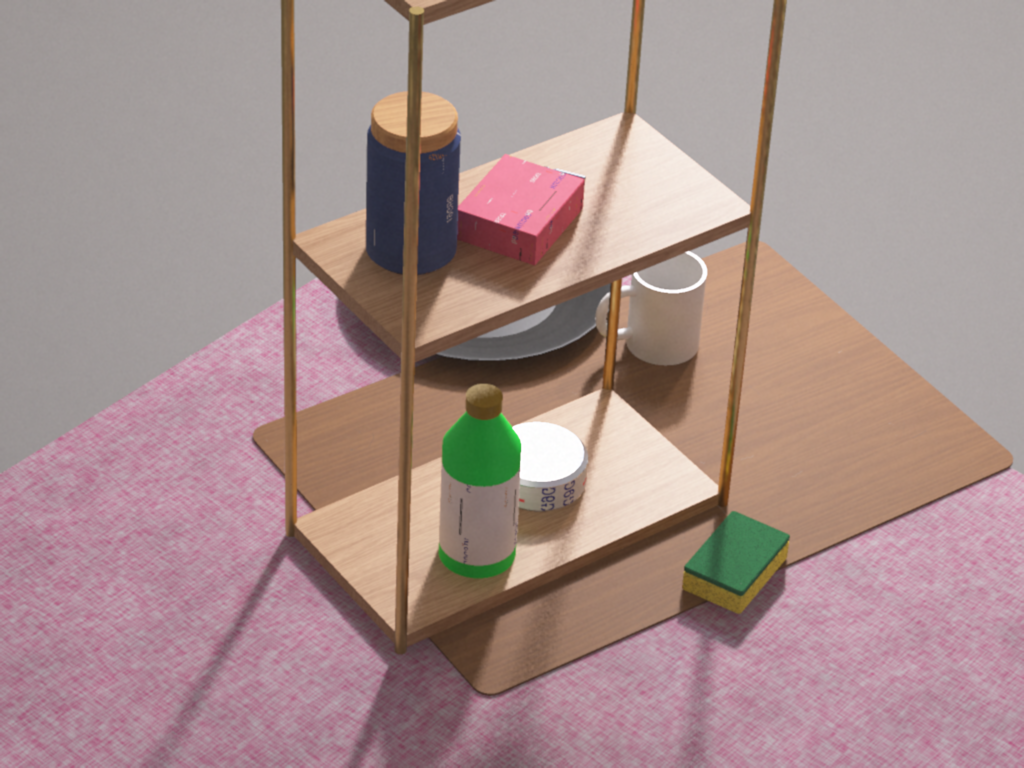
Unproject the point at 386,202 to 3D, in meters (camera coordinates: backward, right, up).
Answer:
(-2.281, -0.096, 0.138)

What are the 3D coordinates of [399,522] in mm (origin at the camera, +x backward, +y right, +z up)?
(-2359, -89, -109)

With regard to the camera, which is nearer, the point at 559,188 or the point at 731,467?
the point at 559,188

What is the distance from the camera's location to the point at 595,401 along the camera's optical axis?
8.822 ft

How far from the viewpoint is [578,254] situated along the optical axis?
2.356 metres

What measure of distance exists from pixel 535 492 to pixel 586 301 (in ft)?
1.006

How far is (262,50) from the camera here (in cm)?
431.2

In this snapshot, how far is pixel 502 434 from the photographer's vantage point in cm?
243.0

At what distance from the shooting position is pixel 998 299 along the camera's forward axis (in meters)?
3.929

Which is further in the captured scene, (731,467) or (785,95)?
(785,95)

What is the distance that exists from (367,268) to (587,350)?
47.7 centimetres

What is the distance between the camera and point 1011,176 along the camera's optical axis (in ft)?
13.606

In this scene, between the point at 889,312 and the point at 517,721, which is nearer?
the point at 517,721

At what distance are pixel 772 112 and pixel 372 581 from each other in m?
0.517

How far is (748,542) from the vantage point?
2.533 metres

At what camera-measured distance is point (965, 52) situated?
14.390 feet

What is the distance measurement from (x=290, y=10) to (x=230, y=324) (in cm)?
162.6
